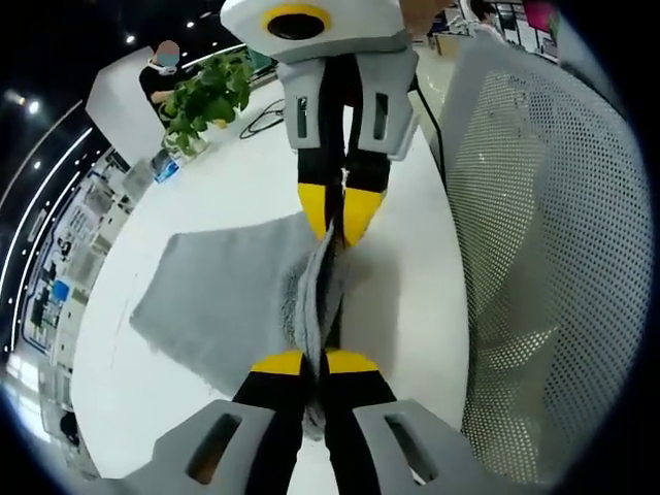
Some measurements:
Depth-wise, of the spot at <453, 334> and the spot at <432, 205>, the nearer is the spot at <453, 334>.
Between the towel at <222, 304> and the spot at <461, 326>, the one closer to the camera is the spot at <461, 326>.
From where the picture was taken, the spot at <139, 194> is about 188.1 centimeters away.
The spot at <370, 86> is at a depth of 9.0 centimeters.
Out of the spot at <174, 267> and the spot at <245, 264>, the one further from the camera is the spot at <174, 267>.
Between the towel at <222, 304> and the spot at <370, 86>, the distance is 23.0 centimeters.
